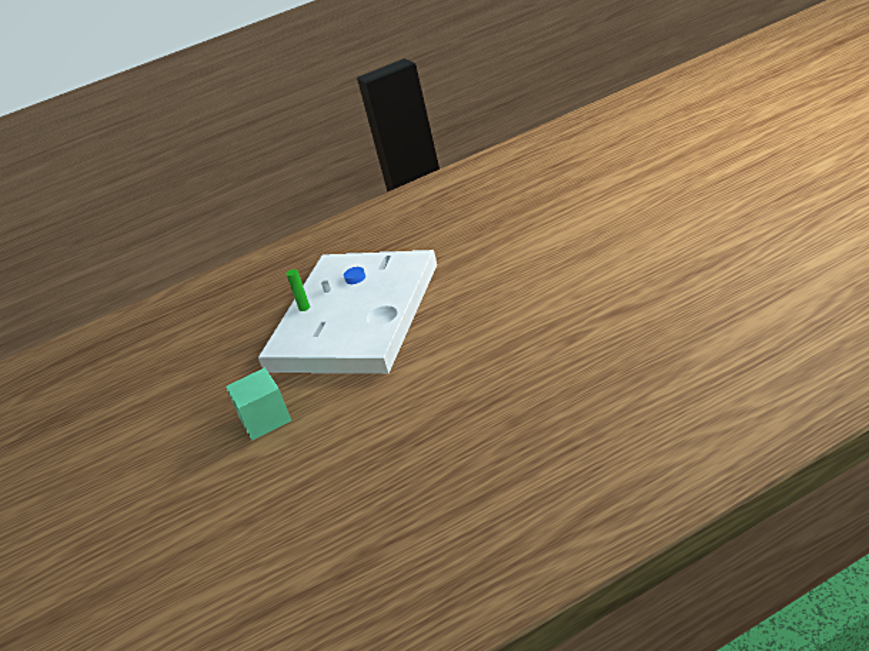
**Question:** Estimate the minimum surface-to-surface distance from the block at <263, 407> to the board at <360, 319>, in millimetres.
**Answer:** around 35 mm

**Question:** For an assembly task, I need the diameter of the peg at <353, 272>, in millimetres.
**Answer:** around 20 mm

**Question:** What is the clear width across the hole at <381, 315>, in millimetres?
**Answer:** around 28 mm

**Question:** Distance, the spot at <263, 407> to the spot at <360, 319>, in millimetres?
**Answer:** around 132 mm

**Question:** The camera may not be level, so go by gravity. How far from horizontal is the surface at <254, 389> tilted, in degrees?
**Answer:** around 0 deg

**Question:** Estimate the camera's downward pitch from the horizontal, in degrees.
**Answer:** around 35 deg

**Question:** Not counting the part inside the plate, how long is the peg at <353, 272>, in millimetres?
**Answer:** around 7 mm

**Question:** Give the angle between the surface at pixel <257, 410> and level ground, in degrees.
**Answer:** around 90 deg

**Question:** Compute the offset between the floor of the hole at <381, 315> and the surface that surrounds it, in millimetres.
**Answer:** around 7 mm

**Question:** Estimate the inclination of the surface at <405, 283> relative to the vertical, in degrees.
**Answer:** around 90 deg

